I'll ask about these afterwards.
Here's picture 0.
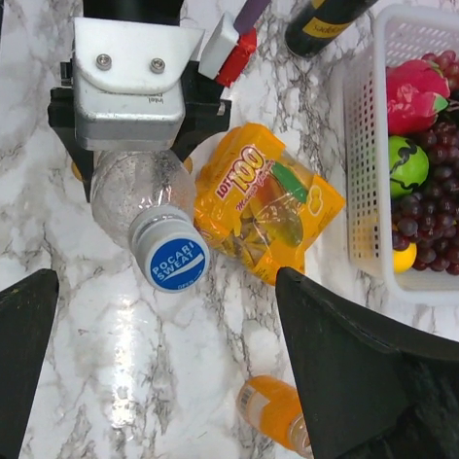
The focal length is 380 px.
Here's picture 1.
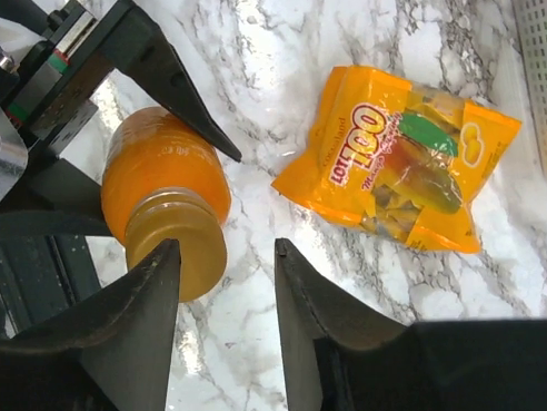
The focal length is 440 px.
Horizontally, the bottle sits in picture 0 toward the left.
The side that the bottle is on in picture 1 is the left.
